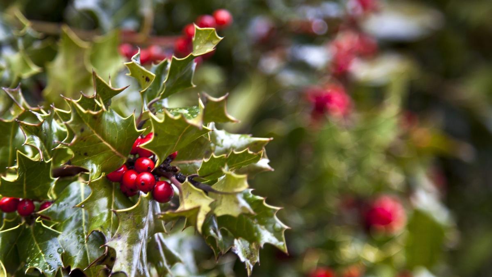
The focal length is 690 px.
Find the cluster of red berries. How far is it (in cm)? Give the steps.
Location: (142, 174)
Opposite edges: (130, 152), (164, 202)
Apparent span = √((164 − 130)² + (202 − 152)²) = 60 px
Actual span ≈ 2.4 cm
Depth = focal length × actual span / apparent span = 690 × 2.4 / 60 = 27.6 cm
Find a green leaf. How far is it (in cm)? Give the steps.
Location: (75, 228)
Opposite edges: (65, 188), (88, 275)
Apparent span = √((88 − 65)² + (275 − 188)²) = 90 px
Actual span ≈ 3.7 cm
Depth = focal length × actual span / apparent span = 690 × 3.7 / 90 = 28.4 cm
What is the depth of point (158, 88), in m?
0.299
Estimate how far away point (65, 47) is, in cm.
36.7
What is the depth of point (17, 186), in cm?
28.5
